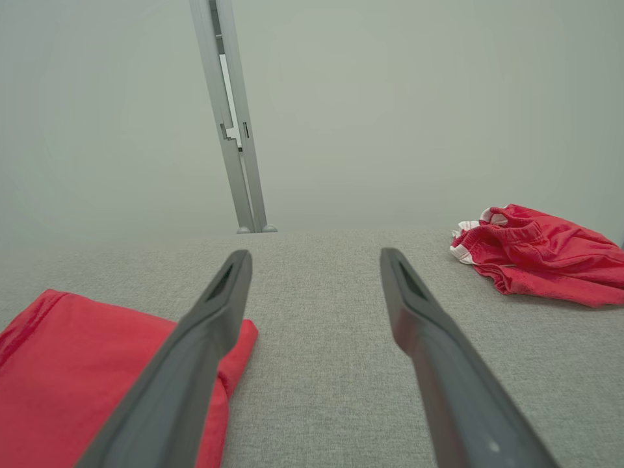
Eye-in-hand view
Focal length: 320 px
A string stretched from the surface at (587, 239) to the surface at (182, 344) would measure 418 millimetres.
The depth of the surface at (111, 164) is 785 millimetres.
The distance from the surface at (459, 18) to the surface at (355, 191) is 403 millimetres.
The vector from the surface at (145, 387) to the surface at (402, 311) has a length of 63 millimetres.
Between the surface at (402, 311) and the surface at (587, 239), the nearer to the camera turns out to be the surface at (402, 311).
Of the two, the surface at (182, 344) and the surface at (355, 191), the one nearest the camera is the surface at (182, 344).
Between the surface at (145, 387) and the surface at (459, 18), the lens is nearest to the surface at (145, 387).
